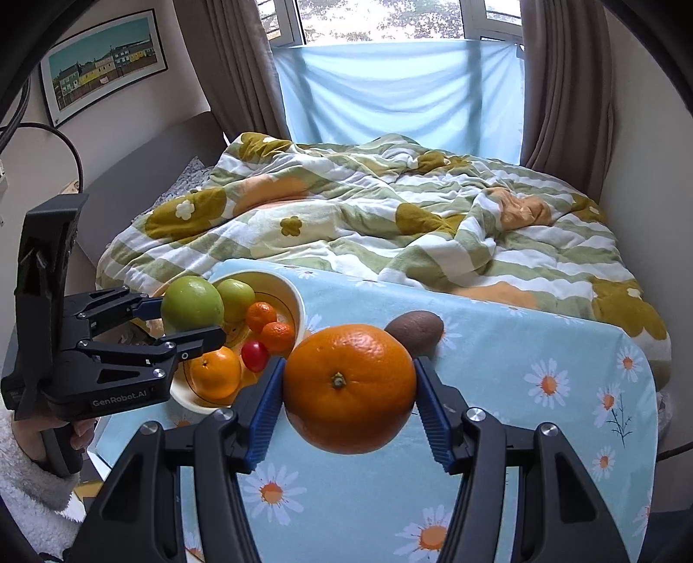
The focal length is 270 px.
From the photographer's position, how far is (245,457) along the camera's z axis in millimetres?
64

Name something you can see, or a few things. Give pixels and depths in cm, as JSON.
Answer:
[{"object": "rumpled flowered quilt", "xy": [390, 216], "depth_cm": 68.6}, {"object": "cherry tomato", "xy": [255, 356], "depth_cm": 26.8}, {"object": "big orange", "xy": [350, 387], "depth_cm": 9.3}, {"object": "daisy-print cloth", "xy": [519, 345], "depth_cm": 25.5}]

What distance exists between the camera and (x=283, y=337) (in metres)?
0.270

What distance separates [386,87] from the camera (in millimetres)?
1060

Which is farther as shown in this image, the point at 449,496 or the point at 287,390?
the point at 449,496

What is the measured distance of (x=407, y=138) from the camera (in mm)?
1103

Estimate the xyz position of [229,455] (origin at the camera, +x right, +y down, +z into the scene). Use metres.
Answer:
(-0.035, 0.047, 0.063)

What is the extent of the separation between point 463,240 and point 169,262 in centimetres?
86.0

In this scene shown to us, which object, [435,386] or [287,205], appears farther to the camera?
[287,205]

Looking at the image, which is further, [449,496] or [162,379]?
[449,496]

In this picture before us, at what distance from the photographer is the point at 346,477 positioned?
202 mm

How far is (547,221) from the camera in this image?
63.9cm

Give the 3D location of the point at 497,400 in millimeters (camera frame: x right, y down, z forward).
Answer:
(152, 106, 222)

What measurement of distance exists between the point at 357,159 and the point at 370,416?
3.343 ft

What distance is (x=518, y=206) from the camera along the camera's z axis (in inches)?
26.33

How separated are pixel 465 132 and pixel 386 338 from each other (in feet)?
4.781

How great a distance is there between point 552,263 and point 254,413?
752 mm

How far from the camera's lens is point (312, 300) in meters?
0.345
